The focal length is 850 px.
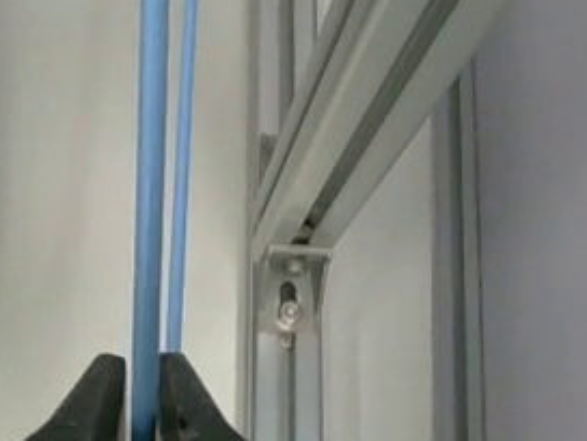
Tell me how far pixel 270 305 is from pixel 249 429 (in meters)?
0.07

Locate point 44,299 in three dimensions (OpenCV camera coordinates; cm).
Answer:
(-15.0, 4.7, 49.4)

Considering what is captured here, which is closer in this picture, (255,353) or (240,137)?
(255,353)

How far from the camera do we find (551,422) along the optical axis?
45.9cm

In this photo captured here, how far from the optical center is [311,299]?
1.572 ft

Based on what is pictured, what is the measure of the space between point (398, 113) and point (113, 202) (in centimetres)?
25.5

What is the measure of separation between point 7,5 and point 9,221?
0.514ft

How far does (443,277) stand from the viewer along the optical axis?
21.67 inches

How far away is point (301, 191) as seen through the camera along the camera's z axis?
0.40 m

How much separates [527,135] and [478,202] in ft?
0.22

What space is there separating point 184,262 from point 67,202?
0.271 ft

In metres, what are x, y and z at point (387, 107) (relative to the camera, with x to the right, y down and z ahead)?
(0.033, -0.041, 0.319)

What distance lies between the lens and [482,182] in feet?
1.88

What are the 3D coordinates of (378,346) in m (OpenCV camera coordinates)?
(0.050, 0.077, 0.526)

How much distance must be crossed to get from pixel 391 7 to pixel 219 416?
0.18 m

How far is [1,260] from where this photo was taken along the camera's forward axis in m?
0.50

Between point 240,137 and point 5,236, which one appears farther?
point 240,137

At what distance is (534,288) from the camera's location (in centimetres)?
49.5

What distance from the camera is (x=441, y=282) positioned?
21.63 inches

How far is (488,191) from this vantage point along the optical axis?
56.1cm
